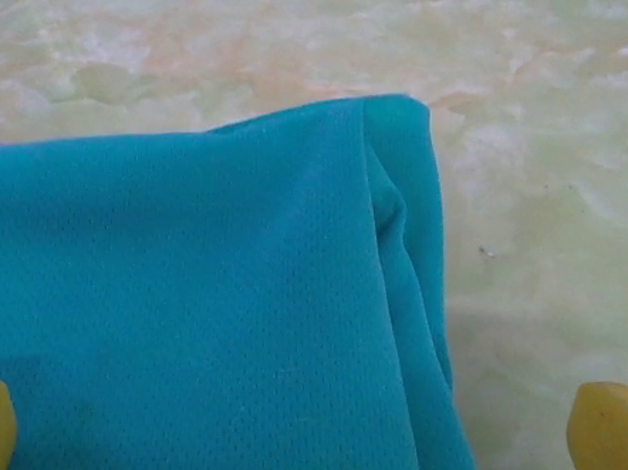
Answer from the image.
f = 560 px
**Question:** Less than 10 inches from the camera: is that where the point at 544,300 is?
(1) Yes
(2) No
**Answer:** 1

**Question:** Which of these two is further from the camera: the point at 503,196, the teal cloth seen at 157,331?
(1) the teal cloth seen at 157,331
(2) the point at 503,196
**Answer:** 2

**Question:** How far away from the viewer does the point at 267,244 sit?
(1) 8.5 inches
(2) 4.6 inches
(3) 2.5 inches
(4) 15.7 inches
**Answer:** 2

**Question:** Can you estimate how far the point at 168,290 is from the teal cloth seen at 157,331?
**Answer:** 0.3 inches.

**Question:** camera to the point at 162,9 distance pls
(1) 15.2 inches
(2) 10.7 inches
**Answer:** 2

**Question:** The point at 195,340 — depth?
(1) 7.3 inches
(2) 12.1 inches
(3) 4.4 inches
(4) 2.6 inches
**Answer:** 3

